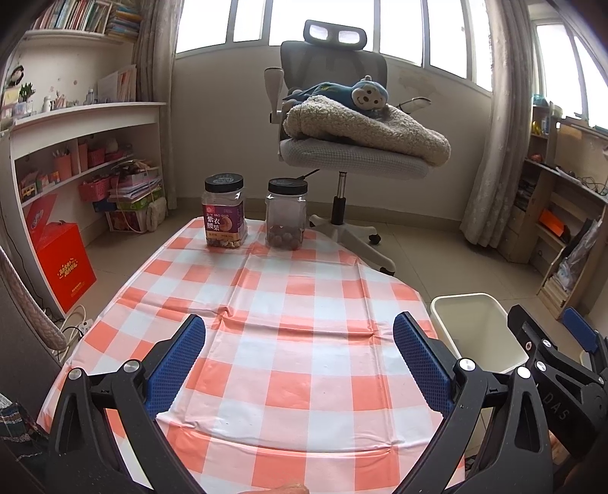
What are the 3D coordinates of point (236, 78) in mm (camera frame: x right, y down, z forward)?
(-361, -994, 1040)

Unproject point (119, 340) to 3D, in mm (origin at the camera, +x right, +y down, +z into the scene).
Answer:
(-303, 150, 286)

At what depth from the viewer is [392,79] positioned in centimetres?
101.6

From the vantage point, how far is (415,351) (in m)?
0.084

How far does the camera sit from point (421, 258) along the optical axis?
1092 mm

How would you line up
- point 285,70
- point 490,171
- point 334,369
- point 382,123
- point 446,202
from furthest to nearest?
point 446,202, point 490,171, point 285,70, point 382,123, point 334,369

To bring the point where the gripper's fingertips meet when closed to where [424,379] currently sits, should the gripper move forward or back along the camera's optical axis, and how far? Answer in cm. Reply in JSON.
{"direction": "back", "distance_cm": 5.8}

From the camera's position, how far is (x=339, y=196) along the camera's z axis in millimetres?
914

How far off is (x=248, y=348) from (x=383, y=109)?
0.786m

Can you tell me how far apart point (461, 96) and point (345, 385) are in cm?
170.4

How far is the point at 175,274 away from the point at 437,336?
1.766 feet

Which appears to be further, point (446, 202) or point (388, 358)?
point (446, 202)

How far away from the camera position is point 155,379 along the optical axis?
0.199ft

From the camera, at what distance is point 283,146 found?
644mm

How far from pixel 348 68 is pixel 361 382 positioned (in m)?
1.221

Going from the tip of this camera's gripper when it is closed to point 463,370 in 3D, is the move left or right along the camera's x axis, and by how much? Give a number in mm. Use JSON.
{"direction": "right", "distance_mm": 57}

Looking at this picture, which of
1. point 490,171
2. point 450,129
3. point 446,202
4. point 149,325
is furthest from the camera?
point 446,202

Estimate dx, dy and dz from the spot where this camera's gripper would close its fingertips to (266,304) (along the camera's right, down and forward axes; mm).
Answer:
(-59, 59, 279)

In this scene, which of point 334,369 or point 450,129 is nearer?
point 334,369

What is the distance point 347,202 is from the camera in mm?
1431

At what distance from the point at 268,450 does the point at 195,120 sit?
151.1 cm

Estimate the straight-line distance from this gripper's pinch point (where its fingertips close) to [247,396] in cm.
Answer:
20.6

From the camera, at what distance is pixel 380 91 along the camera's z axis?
1.832 ft

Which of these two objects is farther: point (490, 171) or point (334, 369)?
point (490, 171)

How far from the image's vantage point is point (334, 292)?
1.468 ft

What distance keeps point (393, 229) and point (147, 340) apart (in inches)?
54.85

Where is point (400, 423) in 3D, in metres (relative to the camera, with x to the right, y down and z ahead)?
(0.129, 0.219, 0.218)
